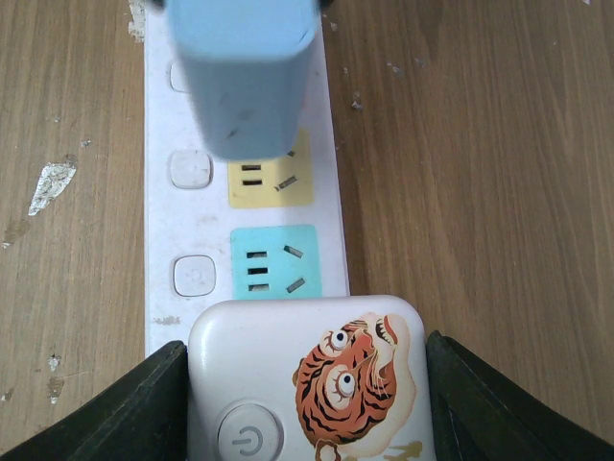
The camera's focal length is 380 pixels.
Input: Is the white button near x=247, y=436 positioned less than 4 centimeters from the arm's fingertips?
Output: yes
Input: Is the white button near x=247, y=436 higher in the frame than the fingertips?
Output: no
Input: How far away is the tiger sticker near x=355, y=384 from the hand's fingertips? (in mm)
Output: 16
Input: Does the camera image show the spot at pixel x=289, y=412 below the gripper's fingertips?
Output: yes
